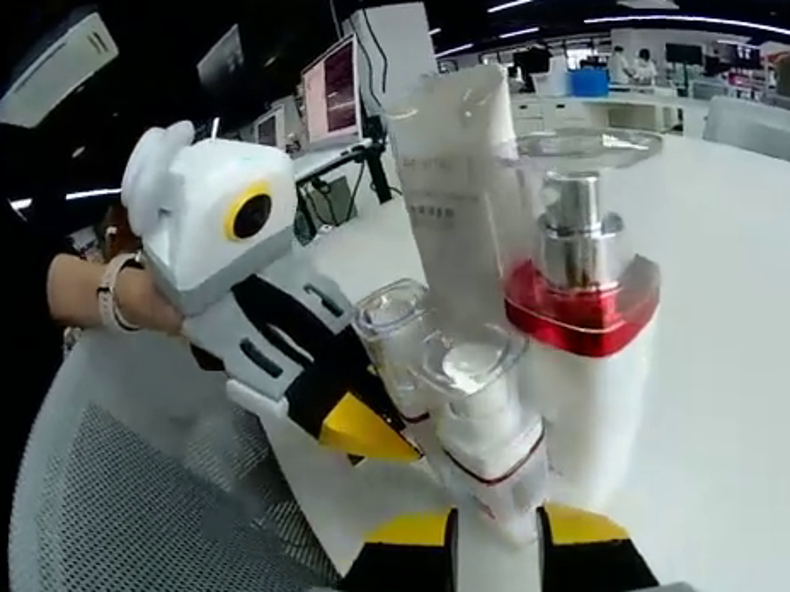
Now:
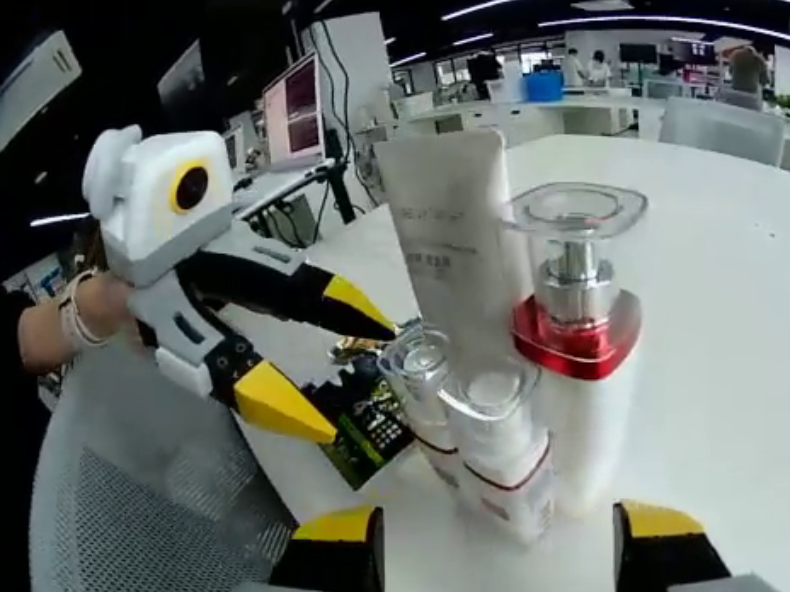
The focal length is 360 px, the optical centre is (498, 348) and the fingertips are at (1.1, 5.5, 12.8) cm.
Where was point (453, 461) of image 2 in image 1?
[433, 443]
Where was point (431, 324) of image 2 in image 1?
[427, 286]
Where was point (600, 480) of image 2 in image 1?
[609, 481]
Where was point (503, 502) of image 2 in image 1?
[485, 497]
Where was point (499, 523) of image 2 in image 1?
[487, 520]
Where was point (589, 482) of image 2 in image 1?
[596, 482]
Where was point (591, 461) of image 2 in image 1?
[597, 458]
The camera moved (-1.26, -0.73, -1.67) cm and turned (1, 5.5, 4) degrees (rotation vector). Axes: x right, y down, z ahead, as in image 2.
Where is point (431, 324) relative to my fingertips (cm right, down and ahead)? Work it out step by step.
In image 1: (427, 286)
Lens distortion: small
With the camera's turn undone = (427, 286) rotated by (-1, -5.5, -4) degrees = (386, 297)
Shift in x = 386 − 431 = -45 px
Pixels from centre = 386 − 498 = -112 px
Depth = (focal length × move right − pixels from centre × move ahead) ÷ shift = (360 × (-1.26) − (-112) × (-1.67)) ÷ (-45) = (-453.6 − 187.04) ÷ (-45) = -640.64 ÷ (-45) = 14.2 cm
Right of the camera = (x − centre x) × depth ÷ focal length = (431 − 498) × 14.2 ÷ 360 = -2.6 cm
Down from the camera = (y − centre y) × depth ÷ focal length = (324 − 348) × 14.2 ÷ 360 = -0.9 cm
From the fingertips = (right, down, depth) − fingertips = (-2.6, -0.9, 14.2) − (1.1, 5.5, 12.8) = (-3.7, -6.4, 1.4) cm
Between the fingers? no
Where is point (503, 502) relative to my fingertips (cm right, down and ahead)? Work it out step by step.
In image 1: (485, 497)
Lens distortion: small
With the camera's turn undone = (485, 497) rotated by (-1, -5.5, -4) degrees = (461, 507)
Shift in x = 461 − 503 = -42 px
Pixels from centre = 461 − 498 = -37 px
Depth = (focal length × move right − pixels from centre × move ahead) ÷ shift = (360 × (-1.26) − (-37) × (-1.67)) ÷ (-42) = (-453.6 − 61.79) ÷ (-42) = -515.39 ÷ (-42) = 12.3 cm
Right of the camera ≈ 0.2 cm
Down from the camera ≈ 5.7 cm
From the fingertips = (right, down, depth) − fingertips = (0.2, 5.7, 12.3) − (1.1, 5.5, 12.8) = (-0.9, 0.2, -0.5) cm
Between the fingers? yes
